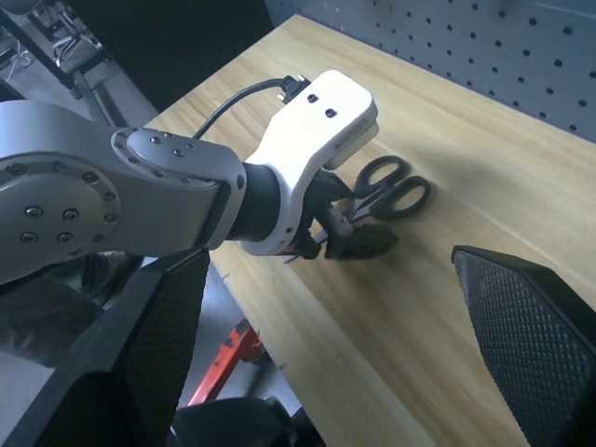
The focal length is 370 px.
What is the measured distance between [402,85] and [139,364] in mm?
373

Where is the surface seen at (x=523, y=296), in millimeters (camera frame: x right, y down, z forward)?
(46, 15, 73)

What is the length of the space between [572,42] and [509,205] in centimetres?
11.1

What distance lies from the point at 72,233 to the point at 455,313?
0.232 metres

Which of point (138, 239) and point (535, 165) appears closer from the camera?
point (138, 239)

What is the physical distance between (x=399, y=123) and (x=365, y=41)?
14.5cm

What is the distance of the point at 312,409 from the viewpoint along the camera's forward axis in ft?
0.832

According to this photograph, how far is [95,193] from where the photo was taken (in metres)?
0.149

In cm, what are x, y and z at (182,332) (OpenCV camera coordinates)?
(-2.5, 2.5, 8.3)

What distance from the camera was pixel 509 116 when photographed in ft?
1.003

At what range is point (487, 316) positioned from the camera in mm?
86

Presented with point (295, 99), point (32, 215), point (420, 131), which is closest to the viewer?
point (32, 215)

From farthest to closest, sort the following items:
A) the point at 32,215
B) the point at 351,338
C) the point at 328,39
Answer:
the point at 328,39, the point at 351,338, the point at 32,215

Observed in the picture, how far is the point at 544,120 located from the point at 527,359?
287 mm

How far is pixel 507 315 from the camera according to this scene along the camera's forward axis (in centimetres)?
7.8

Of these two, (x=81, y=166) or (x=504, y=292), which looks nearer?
(x=504, y=292)

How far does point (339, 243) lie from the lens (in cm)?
23.9

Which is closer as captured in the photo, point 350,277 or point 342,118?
point 342,118

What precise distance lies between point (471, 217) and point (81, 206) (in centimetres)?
25.6

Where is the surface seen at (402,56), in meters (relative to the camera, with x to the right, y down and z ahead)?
(0.116, -0.176, 0.386)

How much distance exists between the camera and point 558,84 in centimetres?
25.9

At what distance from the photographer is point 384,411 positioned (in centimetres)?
23.6

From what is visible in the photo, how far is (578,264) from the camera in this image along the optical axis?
236 millimetres
